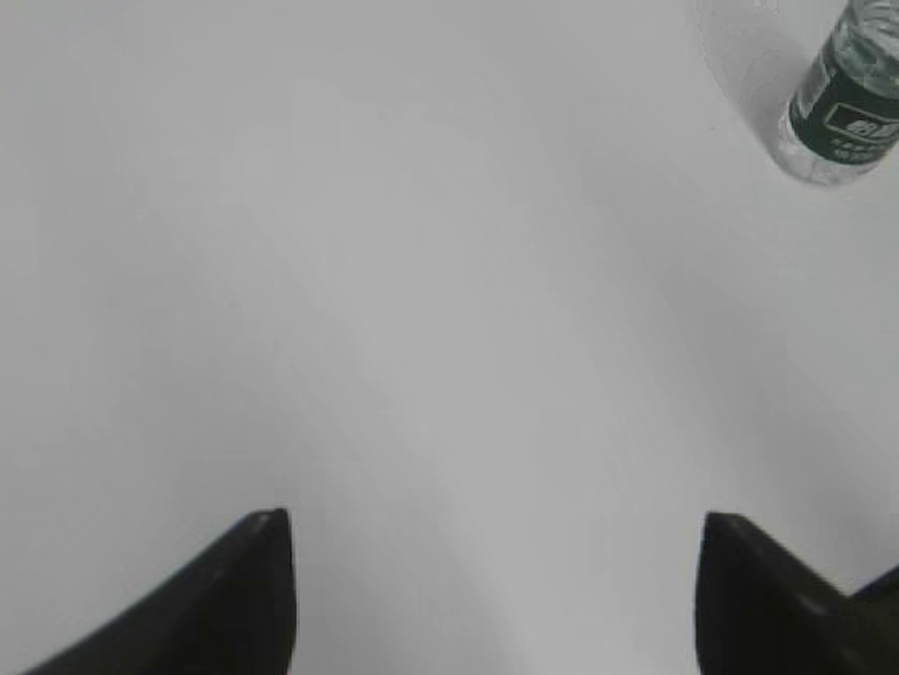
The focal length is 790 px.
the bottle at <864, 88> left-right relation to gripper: right
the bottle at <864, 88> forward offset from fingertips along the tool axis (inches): 11.4
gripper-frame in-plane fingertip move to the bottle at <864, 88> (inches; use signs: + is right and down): (6.9, -2.2)
